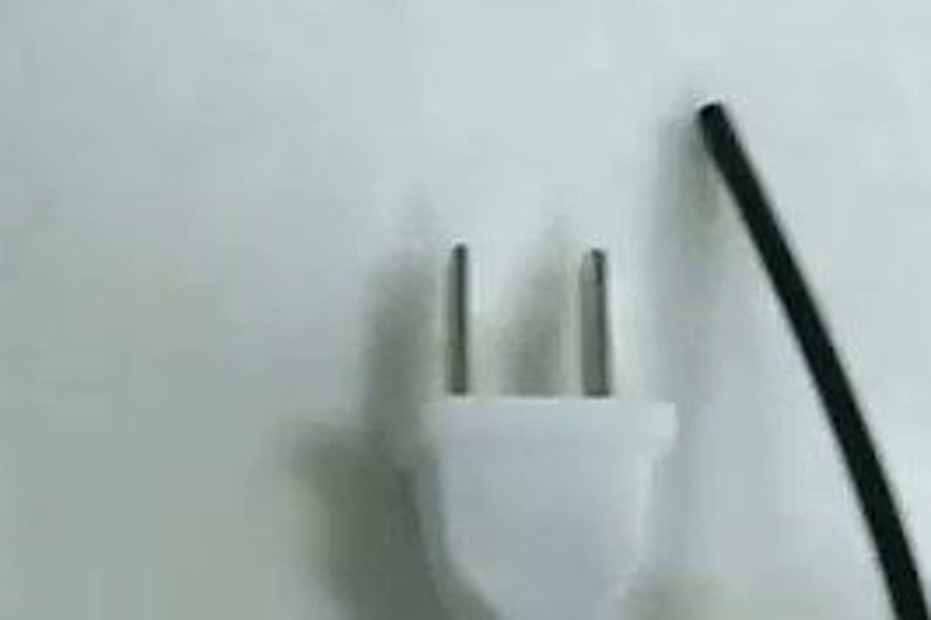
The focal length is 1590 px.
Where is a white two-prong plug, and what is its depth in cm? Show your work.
Position in the image: (533, 481)
Edge pixels: (426, 531), (637, 565)
Size in the image = √((637 − 426)² + (565 − 531)²) = 214 px
Actual size ≈ 1.9 cm
Distance = focal length × actual size / size in the image = 1590 × 1.9 / 214 = 14.1 cm
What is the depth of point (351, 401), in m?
0.139
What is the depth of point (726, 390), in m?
0.144
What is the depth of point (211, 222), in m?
0.138
